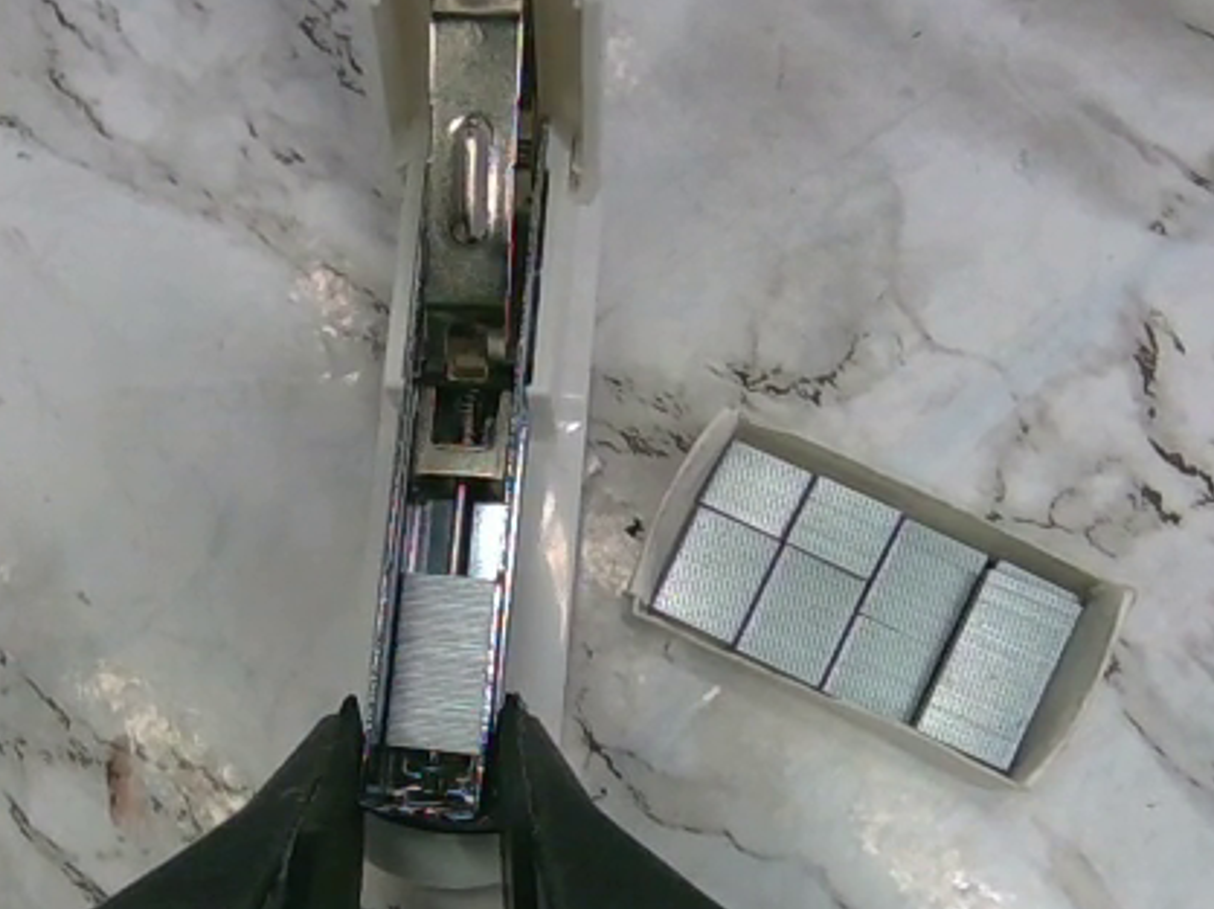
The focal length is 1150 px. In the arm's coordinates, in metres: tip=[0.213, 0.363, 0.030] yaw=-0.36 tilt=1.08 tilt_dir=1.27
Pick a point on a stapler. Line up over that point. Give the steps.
Stapler: at (477, 187)
Spot straight below the gripper: (431, 749)
Error right in the image ≈ 0.011 m
Error up in the image ≈ 0.063 m
Image right, in the arm's axes = (cos(yaw), sin(yaw)) = (cos(-0.36), sin(-0.36)) = (0.936, -0.352)
Image up, in the arm's axes = (-sin(yaw), cos(yaw)) = (0.352, 0.936)
Move = error right × image right + error up × image up = 0.011 × (0.936, -0.352) + 0.063 × (0.352, 0.936) = (0.032, 0.055) m
Goal = tip + move = (0.213, 0.363) + (0.032, 0.055) = (0.245, 0.418) m
Distance to move = √(0.032² + 0.055²) = 0.064 m
Lined up already (within 0.02 m)? 0.064 ≥ 0.02, so no
